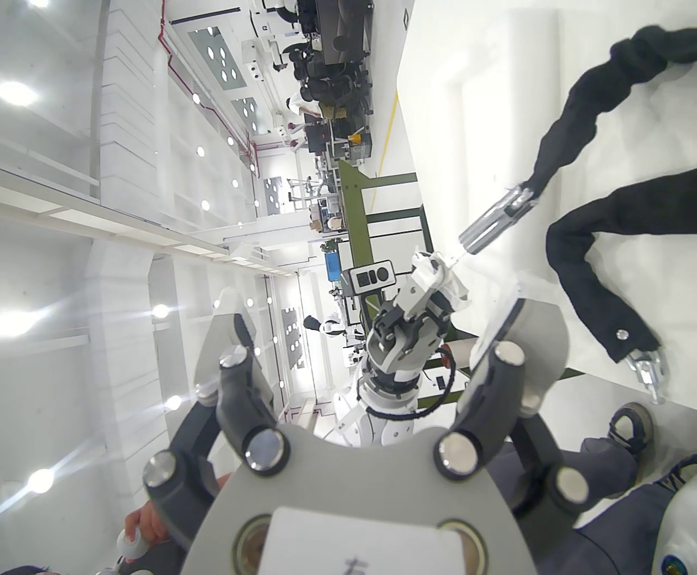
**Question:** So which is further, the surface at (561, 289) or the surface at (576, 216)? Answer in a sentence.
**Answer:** Between the surface at (561, 289) and the surface at (576, 216), the object deeper in the scene is the surface at (561, 289).

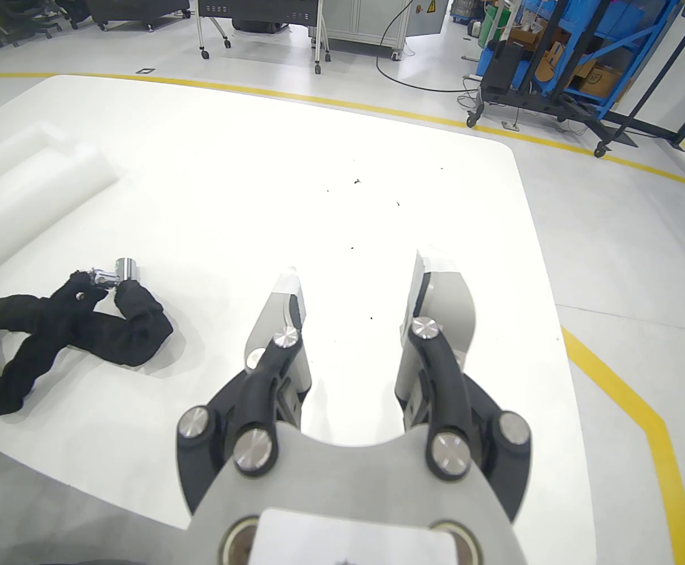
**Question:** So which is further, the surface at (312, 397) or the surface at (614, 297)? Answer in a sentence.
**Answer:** Between the surface at (312, 397) and the surface at (614, 297), the object deeper in the scene is the surface at (614, 297).

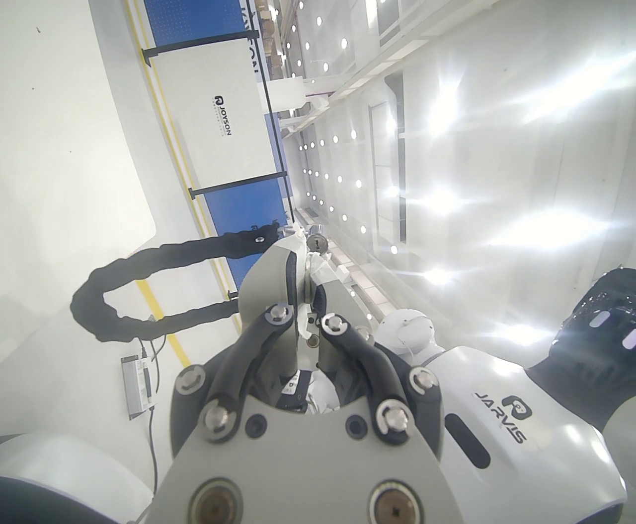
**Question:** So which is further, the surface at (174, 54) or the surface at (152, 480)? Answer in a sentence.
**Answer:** Between the surface at (174, 54) and the surface at (152, 480), the object deeper in the scene is the surface at (174, 54).

